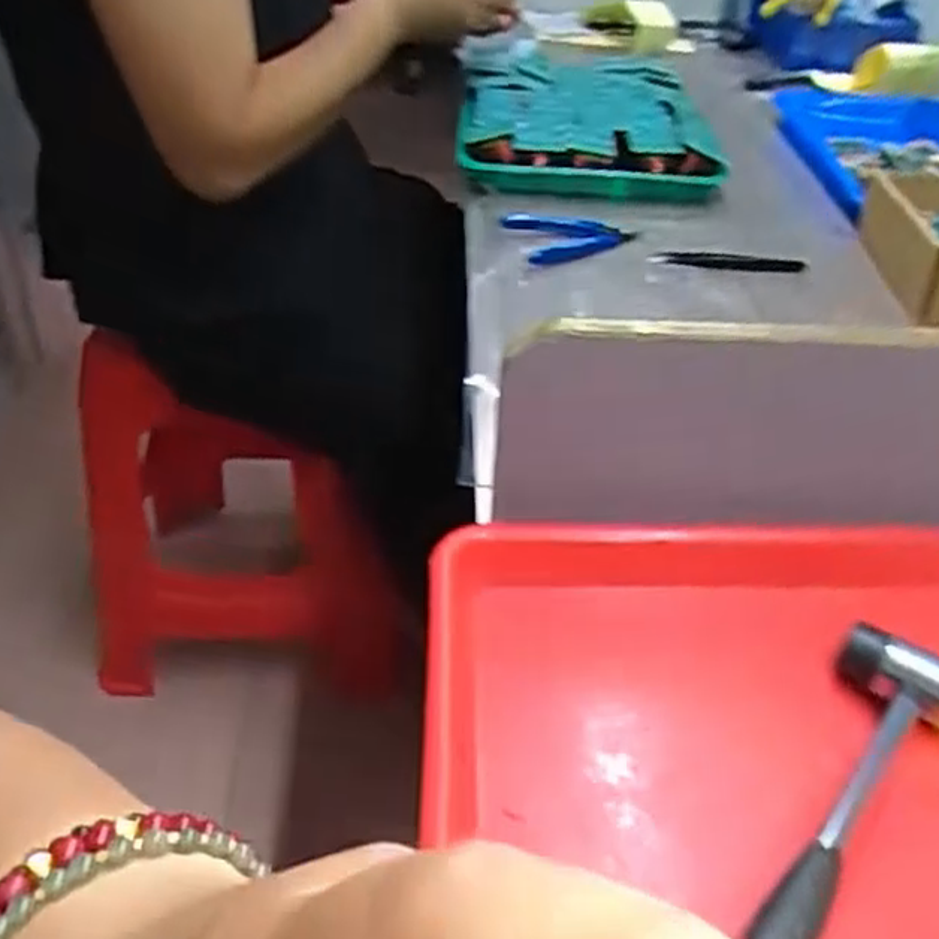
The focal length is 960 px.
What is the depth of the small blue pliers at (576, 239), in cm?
79.6
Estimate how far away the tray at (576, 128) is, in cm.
96.8
